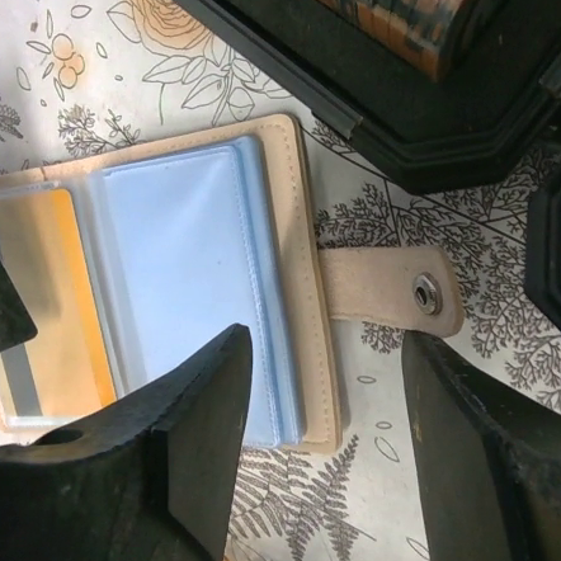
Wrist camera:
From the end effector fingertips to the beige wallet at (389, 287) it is 1 inch.
